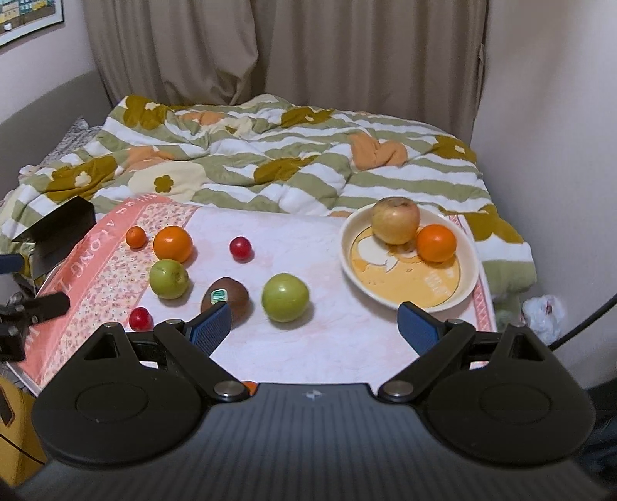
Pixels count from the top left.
Point to an orange, then give the depth in millimetres.
Answer:
x=436, y=242, 368 millimetres
Does the point at x=541, y=241 lie beyond 300 millimetres of the camera? Answer yes or no.
Answer:
yes
Which one is farther, camera-wise: the yellow apple at pixel x=395, y=220 or the point at x=496, y=133?
Answer:
point at x=496, y=133
Find the striped flowered duvet. Give the pixel, then the depth in millimetres.
Answer:
x=269, y=153, 992 millimetres
camera to the pink floral cloth at pixel x=324, y=347 distance pls
In millimetres, please.
Answer:
307
Please tell me the depth of the point at x=372, y=127 as seen from the camera. In millimetres, please.
Answer:
1165
